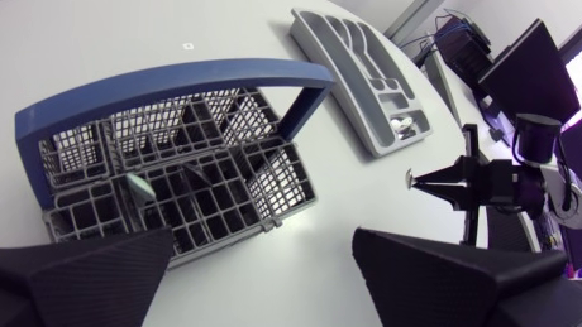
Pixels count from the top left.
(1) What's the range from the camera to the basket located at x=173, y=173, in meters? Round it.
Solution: 0.21 m
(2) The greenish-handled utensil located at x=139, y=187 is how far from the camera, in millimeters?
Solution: 159 mm
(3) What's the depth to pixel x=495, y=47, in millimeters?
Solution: 1607 mm
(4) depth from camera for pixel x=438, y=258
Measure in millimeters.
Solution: 60 mm
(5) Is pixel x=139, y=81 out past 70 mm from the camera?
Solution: yes
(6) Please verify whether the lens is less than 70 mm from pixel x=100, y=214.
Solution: no
